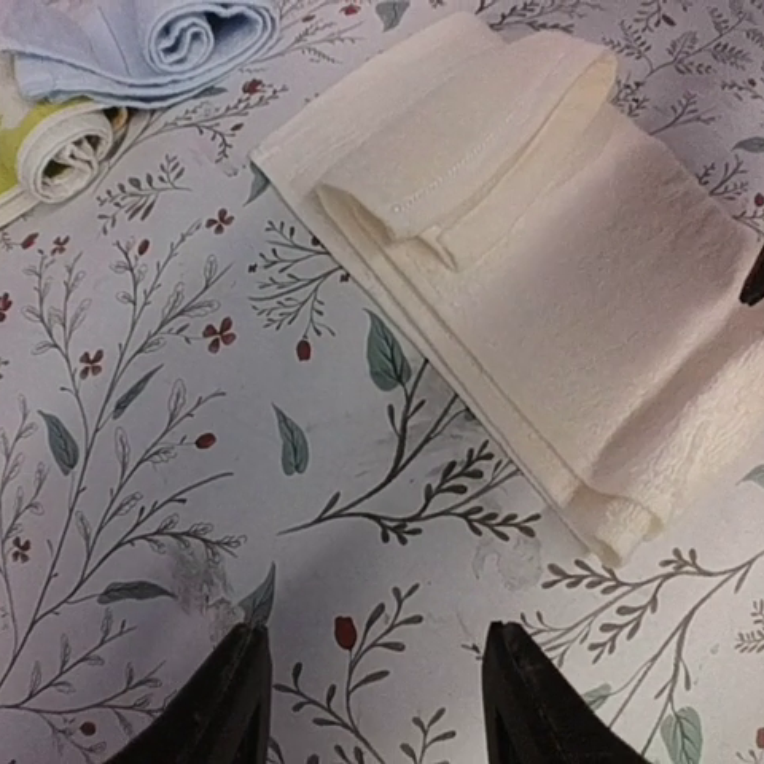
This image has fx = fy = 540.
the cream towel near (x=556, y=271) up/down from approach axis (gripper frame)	4.0 cm up
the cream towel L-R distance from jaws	6.5 cm right
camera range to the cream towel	18.7 cm
